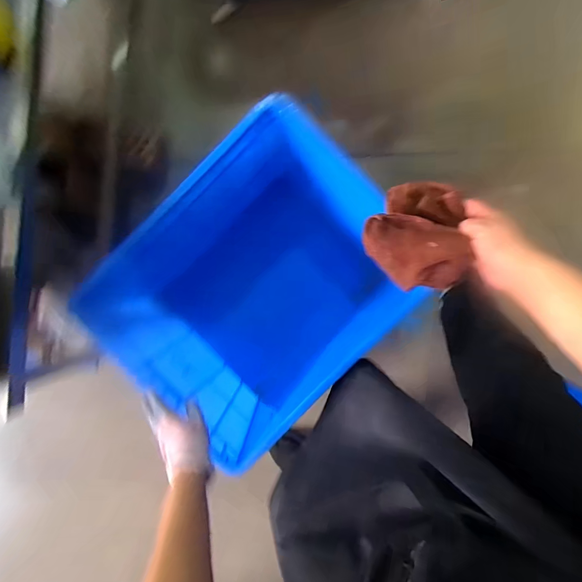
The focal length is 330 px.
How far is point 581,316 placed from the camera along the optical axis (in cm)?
29.8

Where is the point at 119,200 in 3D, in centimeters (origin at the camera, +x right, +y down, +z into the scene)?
(-48.7, -25.7, 93.5)

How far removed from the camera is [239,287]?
1.106 meters

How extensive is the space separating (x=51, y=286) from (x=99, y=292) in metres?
0.337

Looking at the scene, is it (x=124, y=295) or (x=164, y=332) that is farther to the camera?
(x=164, y=332)

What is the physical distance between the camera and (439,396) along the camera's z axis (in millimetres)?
1005

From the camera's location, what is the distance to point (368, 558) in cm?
47.2

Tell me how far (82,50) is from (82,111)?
0.189 m

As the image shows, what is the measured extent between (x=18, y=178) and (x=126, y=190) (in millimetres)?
327

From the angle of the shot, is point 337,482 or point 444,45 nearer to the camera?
point 337,482

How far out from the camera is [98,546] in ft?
3.114

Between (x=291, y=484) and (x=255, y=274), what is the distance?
65.4cm

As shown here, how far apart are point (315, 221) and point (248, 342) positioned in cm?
45.6

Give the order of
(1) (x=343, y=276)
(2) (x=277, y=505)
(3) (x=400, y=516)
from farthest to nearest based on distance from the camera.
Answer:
(1) (x=343, y=276), (2) (x=277, y=505), (3) (x=400, y=516)

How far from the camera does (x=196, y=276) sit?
0.987m

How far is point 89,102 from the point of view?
0.925 metres

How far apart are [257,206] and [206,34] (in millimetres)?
552

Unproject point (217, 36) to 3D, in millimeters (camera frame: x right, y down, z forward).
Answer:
(-226, -785, 1014)

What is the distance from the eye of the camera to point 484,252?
15.63 inches

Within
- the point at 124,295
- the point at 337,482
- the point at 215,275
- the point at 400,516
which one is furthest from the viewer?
the point at 215,275

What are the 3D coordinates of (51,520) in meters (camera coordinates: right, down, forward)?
(-0.624, 0.599, 0.859)

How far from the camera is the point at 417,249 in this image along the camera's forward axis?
42.6cm

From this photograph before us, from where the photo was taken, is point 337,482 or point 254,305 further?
point 254,305
